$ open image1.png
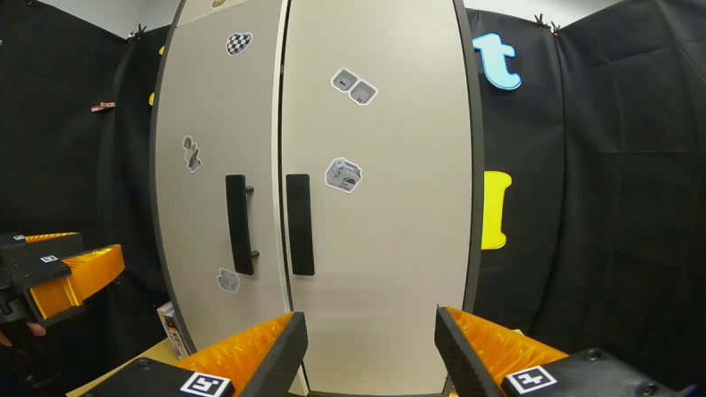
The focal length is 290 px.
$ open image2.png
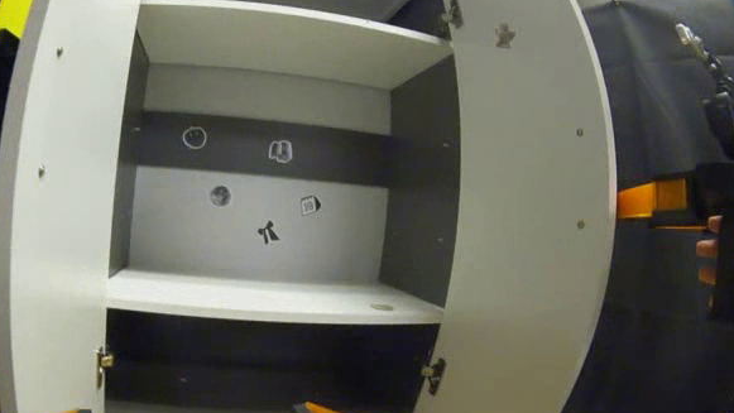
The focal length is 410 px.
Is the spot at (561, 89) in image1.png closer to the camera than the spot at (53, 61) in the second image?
nope
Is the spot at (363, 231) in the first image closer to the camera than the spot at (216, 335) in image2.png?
yep
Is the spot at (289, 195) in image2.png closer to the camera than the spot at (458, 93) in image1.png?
nope
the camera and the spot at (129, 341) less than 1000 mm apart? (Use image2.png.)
yep
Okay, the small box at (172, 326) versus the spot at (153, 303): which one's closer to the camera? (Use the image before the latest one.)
small box at (172, 326)
